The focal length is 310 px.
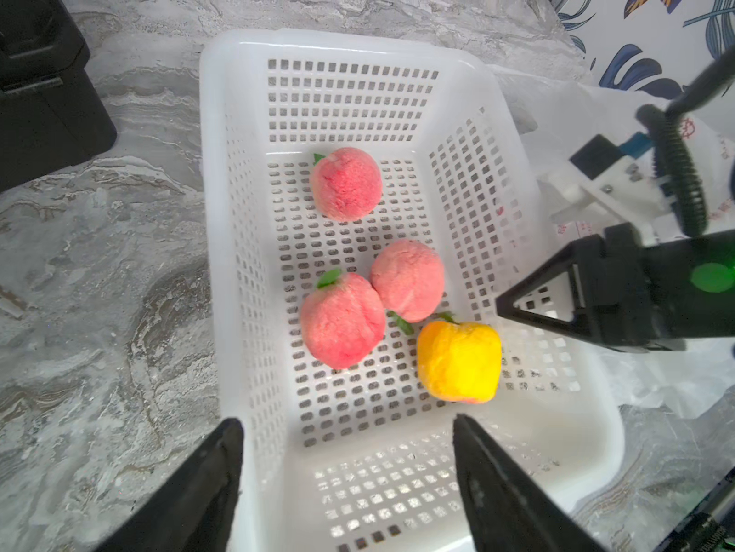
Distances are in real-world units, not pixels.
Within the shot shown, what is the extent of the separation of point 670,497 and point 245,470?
465mm

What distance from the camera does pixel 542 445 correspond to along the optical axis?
0.243m

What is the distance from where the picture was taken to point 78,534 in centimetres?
20.6

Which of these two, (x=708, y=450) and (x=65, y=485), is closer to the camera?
(x=65, y=485)

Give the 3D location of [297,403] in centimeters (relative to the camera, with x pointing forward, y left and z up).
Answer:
(25.7, 5.9, -9.8)

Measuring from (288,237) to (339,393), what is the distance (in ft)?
0.463

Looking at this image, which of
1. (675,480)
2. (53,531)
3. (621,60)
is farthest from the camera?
(621,60)

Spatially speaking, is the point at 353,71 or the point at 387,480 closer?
the point at 387,480

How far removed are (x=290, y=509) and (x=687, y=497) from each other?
1.475ft

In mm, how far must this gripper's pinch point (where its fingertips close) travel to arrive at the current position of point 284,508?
139

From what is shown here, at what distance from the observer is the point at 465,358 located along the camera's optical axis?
265mm

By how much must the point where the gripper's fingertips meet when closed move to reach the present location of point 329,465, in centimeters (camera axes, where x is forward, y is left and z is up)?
(14.4, 2.5, -8.9)

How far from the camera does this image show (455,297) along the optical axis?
0.330 metres

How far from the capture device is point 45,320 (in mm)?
226

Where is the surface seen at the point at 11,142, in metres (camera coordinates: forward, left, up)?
(0.196, 0.248, 0.087)

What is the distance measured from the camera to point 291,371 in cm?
26.2

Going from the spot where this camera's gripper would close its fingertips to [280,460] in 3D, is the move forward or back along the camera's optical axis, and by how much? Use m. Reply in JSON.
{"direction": "forward", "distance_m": 0.119}

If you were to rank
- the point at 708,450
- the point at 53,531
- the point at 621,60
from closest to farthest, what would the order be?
the point at 53,531, the point at 708,450, the point at 621,60

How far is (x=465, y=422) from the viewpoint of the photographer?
0.092 m

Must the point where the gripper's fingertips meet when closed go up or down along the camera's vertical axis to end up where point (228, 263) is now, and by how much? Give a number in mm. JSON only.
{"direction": "up", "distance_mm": 53}

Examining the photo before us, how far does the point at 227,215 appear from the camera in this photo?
7.09 inches

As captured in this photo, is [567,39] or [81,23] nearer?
[81,23]

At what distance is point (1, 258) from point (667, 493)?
0.673 m

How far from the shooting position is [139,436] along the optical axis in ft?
0.749

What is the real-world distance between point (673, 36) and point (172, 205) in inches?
30.19

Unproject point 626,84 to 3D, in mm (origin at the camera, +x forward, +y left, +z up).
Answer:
(572, -468, 326)

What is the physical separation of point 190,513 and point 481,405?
27.8cm
